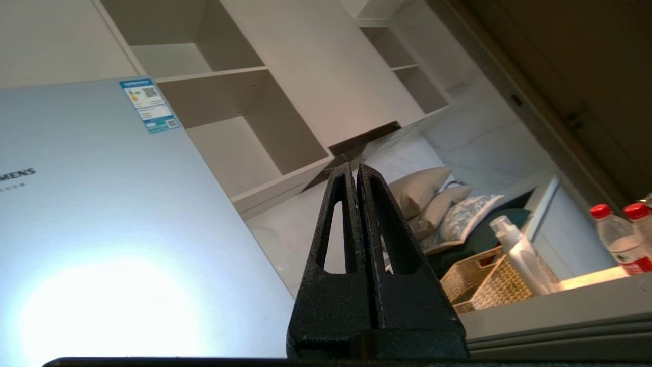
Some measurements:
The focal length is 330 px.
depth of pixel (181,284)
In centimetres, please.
Approximately 57.6 cm.
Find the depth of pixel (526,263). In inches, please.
Its depth is about 32.2 in.
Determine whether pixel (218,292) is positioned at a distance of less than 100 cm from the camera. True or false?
true
